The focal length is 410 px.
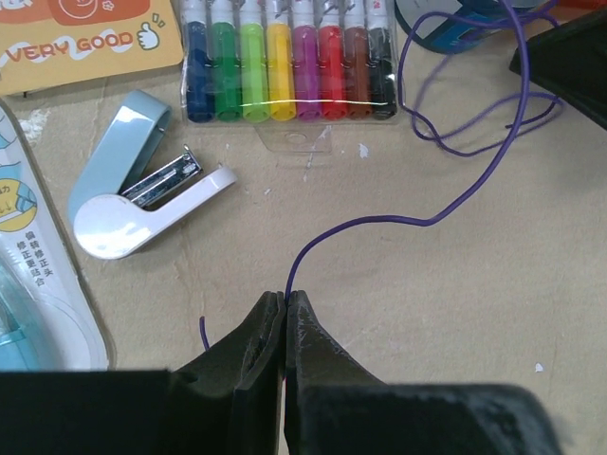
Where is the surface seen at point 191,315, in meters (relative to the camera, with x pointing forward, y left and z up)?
(0.193, 0.053, -0.041)

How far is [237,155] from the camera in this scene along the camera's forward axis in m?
0.194

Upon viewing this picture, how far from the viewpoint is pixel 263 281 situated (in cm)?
19.9

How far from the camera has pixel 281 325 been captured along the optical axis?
107 millimetres

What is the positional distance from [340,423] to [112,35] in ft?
0.620

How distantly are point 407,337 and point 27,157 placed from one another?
19.9 cm

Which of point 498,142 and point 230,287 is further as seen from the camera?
point 498,142

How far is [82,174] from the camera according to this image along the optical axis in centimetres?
15.9

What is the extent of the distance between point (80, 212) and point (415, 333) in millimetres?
170

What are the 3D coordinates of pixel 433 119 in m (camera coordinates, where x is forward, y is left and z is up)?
(0.215, -0.069, 0.057)

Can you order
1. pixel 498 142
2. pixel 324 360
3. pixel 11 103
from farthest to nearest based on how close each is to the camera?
pixel 498 142
pixel 11 103
pixel 324 360

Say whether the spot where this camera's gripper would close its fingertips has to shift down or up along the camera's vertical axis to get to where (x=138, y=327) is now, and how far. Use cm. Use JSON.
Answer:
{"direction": "down", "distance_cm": 2.0}

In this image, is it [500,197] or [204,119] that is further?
[500,197]

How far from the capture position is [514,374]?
0.232 metres

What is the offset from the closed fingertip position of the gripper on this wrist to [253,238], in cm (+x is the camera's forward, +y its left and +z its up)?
(4.9, 1.8, 2.1)

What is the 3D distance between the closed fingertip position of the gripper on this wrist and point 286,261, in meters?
0.054

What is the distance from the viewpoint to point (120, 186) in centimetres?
16.2

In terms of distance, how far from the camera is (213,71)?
0.178 metres

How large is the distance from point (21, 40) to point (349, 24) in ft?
0.456

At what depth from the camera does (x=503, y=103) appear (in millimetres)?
224

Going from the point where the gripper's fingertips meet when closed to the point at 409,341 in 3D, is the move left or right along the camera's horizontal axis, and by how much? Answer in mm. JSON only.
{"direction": "right", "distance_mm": 63}

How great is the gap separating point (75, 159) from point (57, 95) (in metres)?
0.028

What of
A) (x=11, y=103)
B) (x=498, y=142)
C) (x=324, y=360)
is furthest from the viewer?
(x=498, y=142)

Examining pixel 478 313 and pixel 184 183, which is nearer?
pixel 184 183

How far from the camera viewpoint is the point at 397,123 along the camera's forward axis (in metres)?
0.211

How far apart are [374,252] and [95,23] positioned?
6.40 inches

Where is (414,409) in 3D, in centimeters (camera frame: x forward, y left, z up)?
(3.1, -0.9, -1.4)
